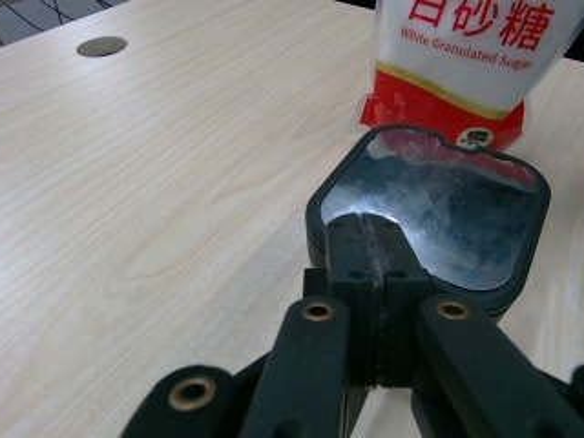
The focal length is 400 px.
Operator: Who's farther from the camera here, the point at [473, 53] or the point at [563, 157]?
Robot: The point at [563, 157]
Operator: What's the depth of the point at [75, 55] in this frame? Measure in cm.
Robot: 41.2 centimeters
Operator: The point at [528, 84] or the point at [59, 179]: which one is nearer the camera?
Robot: The point at [528, 84]
Operator: Distance of the point at [187, 351] from the lens? Measure in cm.
Robot: 19.6 centimeters
